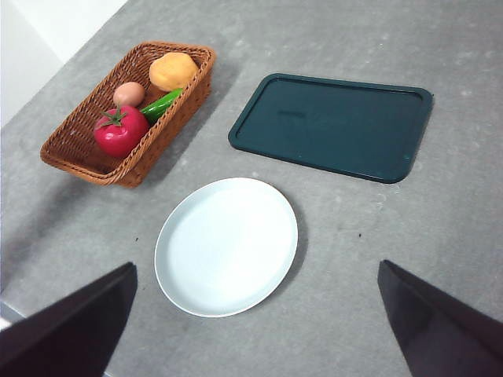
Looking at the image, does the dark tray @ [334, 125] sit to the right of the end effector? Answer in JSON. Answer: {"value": true}
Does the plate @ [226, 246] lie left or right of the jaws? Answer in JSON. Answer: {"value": "left"}
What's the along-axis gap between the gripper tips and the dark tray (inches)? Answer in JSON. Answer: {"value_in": 15.9}
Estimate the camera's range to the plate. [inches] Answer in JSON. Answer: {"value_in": 17.6}
